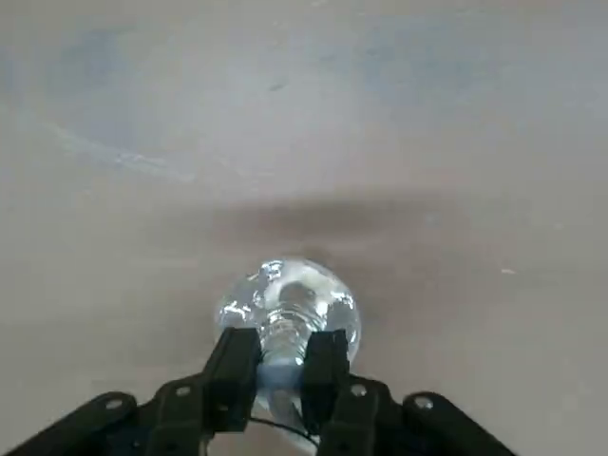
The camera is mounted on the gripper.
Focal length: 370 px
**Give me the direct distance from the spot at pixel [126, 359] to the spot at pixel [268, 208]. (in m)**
0.167m

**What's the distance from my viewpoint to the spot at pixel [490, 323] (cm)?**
29.5cm

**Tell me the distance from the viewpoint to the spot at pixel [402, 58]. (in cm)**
25.4cm

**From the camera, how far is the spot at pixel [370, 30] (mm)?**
250mm

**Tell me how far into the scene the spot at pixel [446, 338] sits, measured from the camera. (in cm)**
29.7cm

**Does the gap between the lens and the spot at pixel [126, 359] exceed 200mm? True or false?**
True

